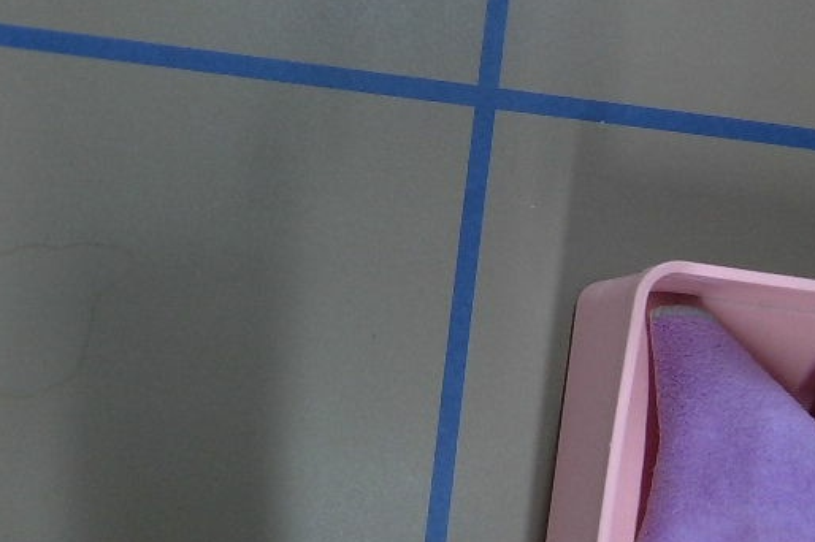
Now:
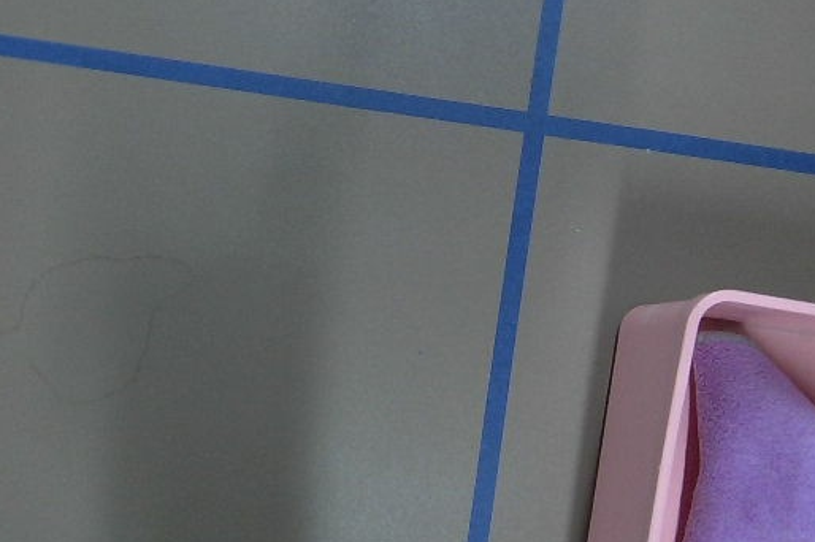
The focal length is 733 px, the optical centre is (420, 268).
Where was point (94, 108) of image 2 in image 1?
[25, 90]
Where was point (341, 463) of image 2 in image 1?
[295, 451]
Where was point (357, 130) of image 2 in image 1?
[302, 108]
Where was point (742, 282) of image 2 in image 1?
[698, 255]
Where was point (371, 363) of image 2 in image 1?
[323, 348]
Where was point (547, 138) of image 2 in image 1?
[498, 113]
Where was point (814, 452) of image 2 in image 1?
[771, 425]
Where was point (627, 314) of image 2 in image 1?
[582, 291]
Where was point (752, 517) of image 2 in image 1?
[711, 493]
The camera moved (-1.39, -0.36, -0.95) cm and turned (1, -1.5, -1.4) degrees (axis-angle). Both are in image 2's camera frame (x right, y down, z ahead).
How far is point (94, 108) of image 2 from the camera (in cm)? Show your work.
In image 1: (25, 90)
Lens distortion: small
With the camera's turn undone = (25, 90) rotated by (-1, 1.5, 1.4) degrees = (55, 97)
Disparity in x = 55 - 94 = -39 px
Pixels from centre = 55 - 420 = -365 px
Depth = (focal length * move right - pixels from centre * move ahead) / disparity = (733 * (-1.39) - (-365) * (-0.95)) / (-39) = (-1018.87 - 346.75) / (-39) = -1365.62 / (-39) = 35.0 cm
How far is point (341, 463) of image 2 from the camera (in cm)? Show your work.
In image 1: (295, 451)
Lens distortion: small
With the camera's turn undone = (295, 451) rotated by (-1, 1.5, 1.4) degrees = (310, 461)
Disparity in x = 310 - 341 = -31 px
Pixels from centre = 310 - 420 = -110 px
Depth = (focal length * move right - pixels from centre * move ahead) / disparity = (733 * (-1.39) - (-110) * (-0.95)) / (-31) = (-1018.87 - 104.5) / (-31) = -1123.37 / (-31) = 36.2 cm
